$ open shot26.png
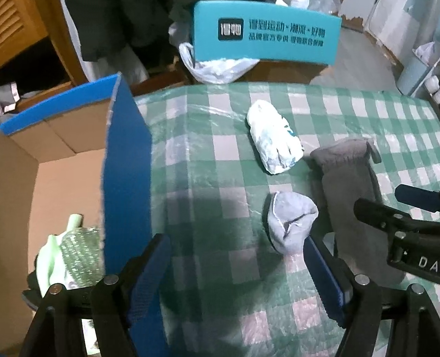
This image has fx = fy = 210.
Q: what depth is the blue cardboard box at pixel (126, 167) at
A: about 16.7cm
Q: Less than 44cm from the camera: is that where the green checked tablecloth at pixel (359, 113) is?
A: yes
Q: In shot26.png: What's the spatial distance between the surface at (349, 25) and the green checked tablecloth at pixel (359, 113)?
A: about 163.3cm
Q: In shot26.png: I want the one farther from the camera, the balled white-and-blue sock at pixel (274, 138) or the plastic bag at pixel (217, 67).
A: the plastic bag
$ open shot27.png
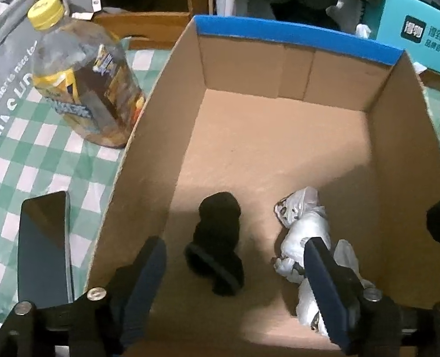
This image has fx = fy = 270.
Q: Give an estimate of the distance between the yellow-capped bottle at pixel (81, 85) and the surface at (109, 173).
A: about 12.6cm
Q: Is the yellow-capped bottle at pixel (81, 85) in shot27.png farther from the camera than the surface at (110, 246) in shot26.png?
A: yes
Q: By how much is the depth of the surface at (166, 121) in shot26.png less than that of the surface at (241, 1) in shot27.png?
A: 29.3cm
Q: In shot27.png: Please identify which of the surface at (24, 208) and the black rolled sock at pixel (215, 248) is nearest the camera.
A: the black rolled sock at pixel (215, 248)
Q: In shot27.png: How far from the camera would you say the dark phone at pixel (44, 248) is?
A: about 25.1cm
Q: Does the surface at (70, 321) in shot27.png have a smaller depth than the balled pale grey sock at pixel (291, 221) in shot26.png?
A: yes
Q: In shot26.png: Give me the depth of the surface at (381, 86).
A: about 88.8cm
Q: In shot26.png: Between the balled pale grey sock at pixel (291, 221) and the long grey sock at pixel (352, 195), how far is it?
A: about 8.0cm
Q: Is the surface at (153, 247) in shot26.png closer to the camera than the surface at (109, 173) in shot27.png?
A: yes
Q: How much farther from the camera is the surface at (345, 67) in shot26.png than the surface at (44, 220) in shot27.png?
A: 64.8cm
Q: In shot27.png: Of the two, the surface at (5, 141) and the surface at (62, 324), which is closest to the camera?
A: the surface at (62, 324)
